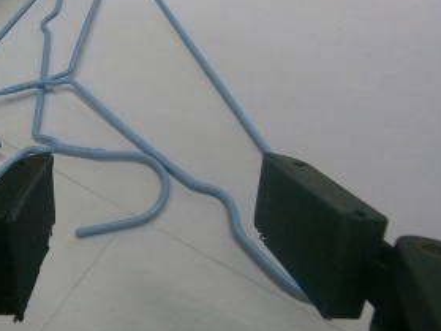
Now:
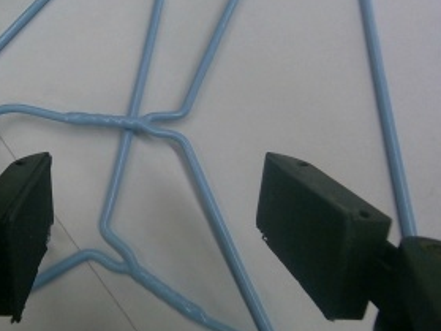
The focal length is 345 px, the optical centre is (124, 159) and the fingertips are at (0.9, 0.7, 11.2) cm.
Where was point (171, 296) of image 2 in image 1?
[83, 151]
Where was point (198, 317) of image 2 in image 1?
[101, 154]
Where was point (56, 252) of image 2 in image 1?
[5, 156]
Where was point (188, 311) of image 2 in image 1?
[95, 153]
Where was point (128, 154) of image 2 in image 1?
[44, 100]
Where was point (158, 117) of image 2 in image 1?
[57, 76]
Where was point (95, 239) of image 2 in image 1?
[30, 143]
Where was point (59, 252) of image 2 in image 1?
[8, 156]
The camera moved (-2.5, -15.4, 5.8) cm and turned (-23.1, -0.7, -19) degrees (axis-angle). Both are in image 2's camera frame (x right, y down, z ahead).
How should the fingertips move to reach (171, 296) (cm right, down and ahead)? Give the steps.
In image 1: (83, 151)
Lens distortion: small
Without the rotation = (83, 151) rotated by (23.1, 0.7, 19) degrees = (113, -9)
Parallax in y = -9 - 296 = -305 px
Pixels from centre = -9 - 159 = -168 px
Depth = (focal length * move down - pixels from centre * move ahead) / parallax = (345 * (-15.4) - (-168) * 5.8) / (-305) = (-5313 - (-974.4)) / (-305) = -4338.6 / (-305) = 14.2 cm
Right of the camera = (x - centre x) * depth / focal length = (171 - 124) * 14.2 / 345 = 1.9 cm
Down from the camera = (y - centre y) * depth / focal length = (296 - 159) * 14.2 / 345 = 5.6 cm
From the fingertips = (right, down, depth) - fingertips = (1.9, 5.6, 14.2) - (0.9, 0.7, 11.2) = (1.0, 4.9, 3.0) cm
Between the fingers? no
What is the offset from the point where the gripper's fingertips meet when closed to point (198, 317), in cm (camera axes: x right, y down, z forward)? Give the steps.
In image 1: (101, 154)
Lens distortion: small
Without the rotation = (101, 154) rotated by (23.1, 0.7, 19) degrees = (131, 1)
Parallax in y = 1 - 317 = -316 px
Pixels from centre = 1 - 159 = -158 px
Depth = (focal length * move down - pixels from centre * move ahead) / parallax = (345 * (-15.4) - (-158) * 5.8) / (-316) = (-5313 - (-916.4)) / (-316) = -4396.6 / (-316) = 13.9 cm
Right of the camera = (x - centre x) * depth / focal length = (198 - 124) * 13.9 / 345 = 3.0 cm
Down from the camera = (y - centre y) * depth / focal length = (317 - 159) * 13.9 / 345 = 6.4 cm
From the fingertips = (right, down, depth) - fingertips = (3.0, 6.4, 13.9) - (0.9, 0.7, 11.2) = (2.1, 5.7, 2.7) cm
Between the fingers? no
